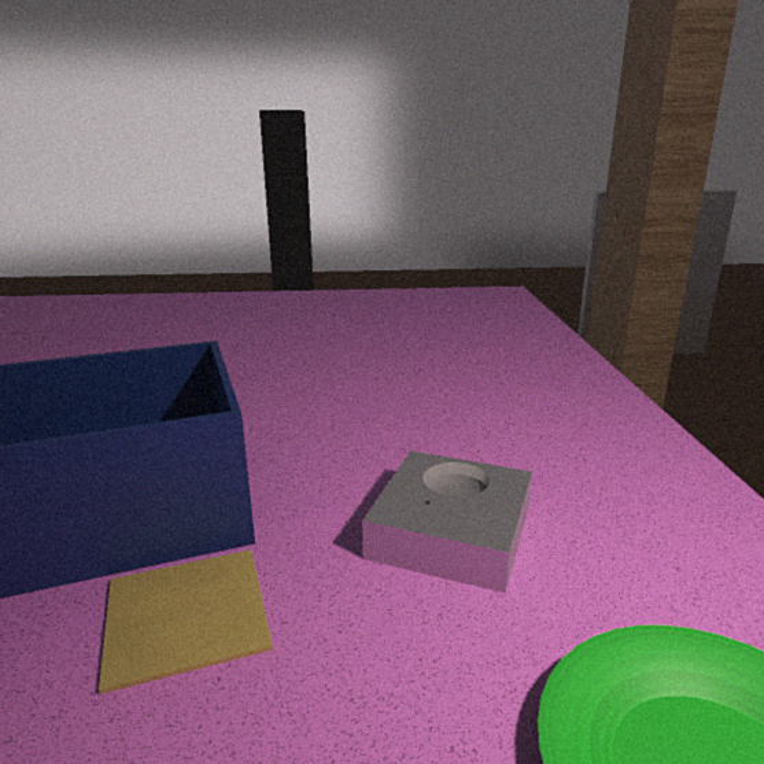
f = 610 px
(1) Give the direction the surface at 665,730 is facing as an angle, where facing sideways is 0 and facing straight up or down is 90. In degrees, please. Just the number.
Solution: 90
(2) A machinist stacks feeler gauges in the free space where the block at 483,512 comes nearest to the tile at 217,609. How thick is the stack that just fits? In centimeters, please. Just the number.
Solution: 7.5
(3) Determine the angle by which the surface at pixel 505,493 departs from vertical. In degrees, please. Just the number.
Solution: 90
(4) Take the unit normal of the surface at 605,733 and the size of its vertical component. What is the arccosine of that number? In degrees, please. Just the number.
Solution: 26
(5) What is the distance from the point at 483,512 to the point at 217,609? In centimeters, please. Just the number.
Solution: 19.0
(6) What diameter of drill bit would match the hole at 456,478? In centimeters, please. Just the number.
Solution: 5.1
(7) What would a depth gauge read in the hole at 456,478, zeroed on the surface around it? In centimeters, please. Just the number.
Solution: 1.1
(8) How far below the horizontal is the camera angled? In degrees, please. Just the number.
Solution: 22
